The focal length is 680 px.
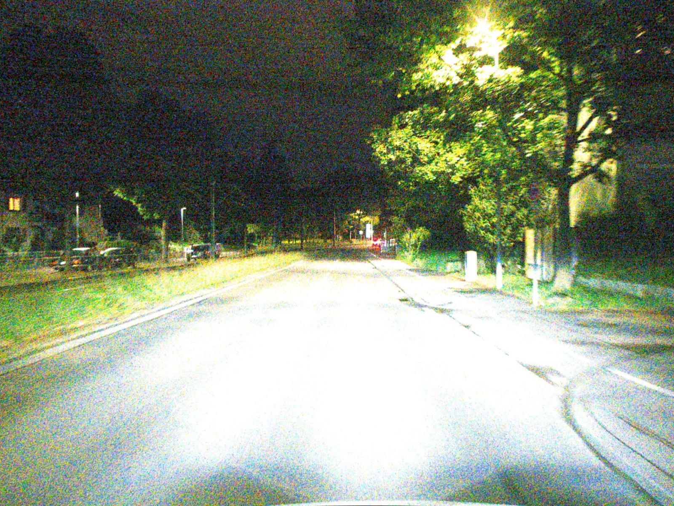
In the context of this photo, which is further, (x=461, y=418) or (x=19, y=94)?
(x=19, y=94)

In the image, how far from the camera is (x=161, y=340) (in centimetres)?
1092

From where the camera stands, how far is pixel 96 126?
35.1 meters

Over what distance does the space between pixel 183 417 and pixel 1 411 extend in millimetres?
1743

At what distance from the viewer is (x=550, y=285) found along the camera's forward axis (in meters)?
18.9

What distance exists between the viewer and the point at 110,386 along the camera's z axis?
745 centimetres

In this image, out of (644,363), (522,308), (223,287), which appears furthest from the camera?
(223,287)

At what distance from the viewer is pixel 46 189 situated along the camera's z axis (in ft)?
118

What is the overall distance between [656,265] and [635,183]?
20.2 feet

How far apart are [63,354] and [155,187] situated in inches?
1807

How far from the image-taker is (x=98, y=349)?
10.0m

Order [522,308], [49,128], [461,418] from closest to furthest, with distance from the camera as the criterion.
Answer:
[461,418] → [522,308] → [49,128]

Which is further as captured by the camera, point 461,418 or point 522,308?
point 522,308

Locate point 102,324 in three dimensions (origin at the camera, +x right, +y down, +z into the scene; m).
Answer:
(-4.17, 1.20, 12.30)

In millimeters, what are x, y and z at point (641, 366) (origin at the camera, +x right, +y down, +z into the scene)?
(3811, 1346, 8351)

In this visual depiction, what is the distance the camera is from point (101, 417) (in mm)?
6148

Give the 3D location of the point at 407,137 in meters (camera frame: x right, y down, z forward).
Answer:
(2.96, -4.63, 28.55)

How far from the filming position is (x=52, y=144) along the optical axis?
1368 inches

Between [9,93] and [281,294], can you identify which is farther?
[9,93]

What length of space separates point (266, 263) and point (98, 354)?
30895 mm

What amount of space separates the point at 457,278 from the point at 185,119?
120ft

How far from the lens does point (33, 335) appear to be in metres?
10.6

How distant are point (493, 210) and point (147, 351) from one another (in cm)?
1889
